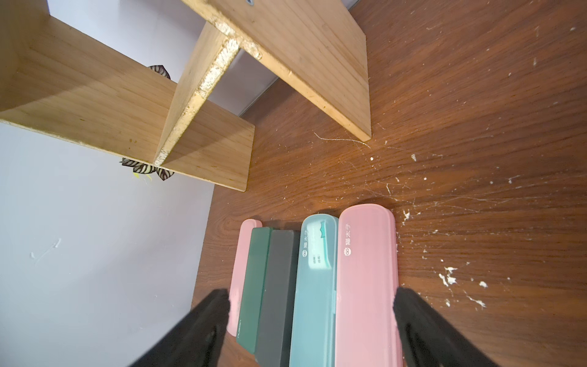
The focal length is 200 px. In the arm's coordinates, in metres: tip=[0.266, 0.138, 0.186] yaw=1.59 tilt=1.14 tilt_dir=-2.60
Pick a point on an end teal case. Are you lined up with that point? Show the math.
End teal case: pixel (315, 303)
Where the gripper would land if lowered vertically: (440, 298)
Error right in the image ≈ -0.157 m
Error up in the image ≈ -0.012 m
Image right, in the arm's axes = (cos(yaw), sin(yaw)) = (cos(1.59), sin(1.59)) = (-0.019, 1.000)
Image up, in the arm's axes = (-sin(yaw), cos(yaw)) = (-1.000, -0.019)
Move = error right × image right + error up × image up = -0.157 × (-0.019, 1.000) + (-0.012) × (-1.000, -0.019) = (0.015, -0.157) m
Target = tip + move = (0.266, 0.138) + (0.015, -0.157) = (0.281, -0.019) m
Length of the move = √(0.015² + (-0.157)²) = 0.158 m
Lined up (within 0.02 m)? 0.158 ≥ 0.02, so no
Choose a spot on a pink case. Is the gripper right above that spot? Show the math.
Pink case: pixel (367, 340)
Where the gripper would land if lowered vertically: (440, 298)
Error right in the image ≈ -0.078 m
Error up in the image ≈ -0.042 m
Image right, in the arm's axes = (cos(yaw), sin(yaw)) = (cos(1.59), sin(1.59)) = (-0.019, 1.000)
Image up, in the arm's axes = (-sin(yaw), cos(yaw)) = (-1.000, -0.019)
Move = error right × image right + error up × image up = -0.078 × (-0.019, 1.000) + (-0.042) × (-1.000, -0.019) = (0.043, -0.077) m
Target = tip + move = (0.266, 0.138) + (0.043, -0.077) = (0.309, 0.061) m
Length of the move = √(0.043² + (-0.077)²) = 0.088 m
Lined up (within 0.02 m)? 0.088 ≥ 0.02, so no
